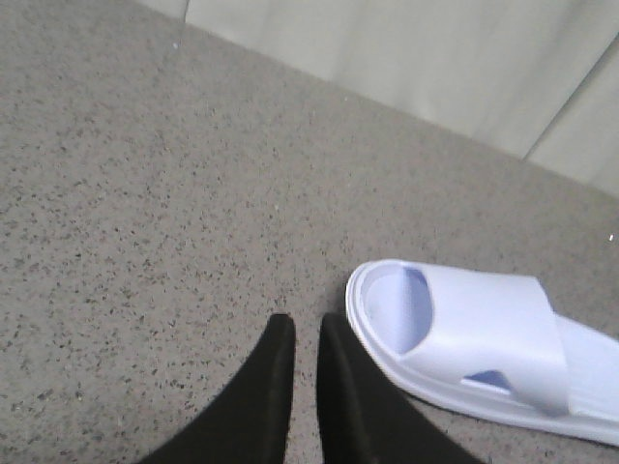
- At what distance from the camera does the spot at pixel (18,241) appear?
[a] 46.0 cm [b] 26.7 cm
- [b]
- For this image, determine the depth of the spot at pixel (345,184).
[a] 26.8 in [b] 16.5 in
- [b]
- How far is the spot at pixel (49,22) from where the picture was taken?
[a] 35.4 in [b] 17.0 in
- [b]
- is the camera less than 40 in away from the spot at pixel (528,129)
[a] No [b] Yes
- [b]
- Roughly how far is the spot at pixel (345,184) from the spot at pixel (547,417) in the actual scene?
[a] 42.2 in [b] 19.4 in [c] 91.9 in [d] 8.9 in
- [d]
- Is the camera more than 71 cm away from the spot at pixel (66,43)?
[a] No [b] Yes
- [a]
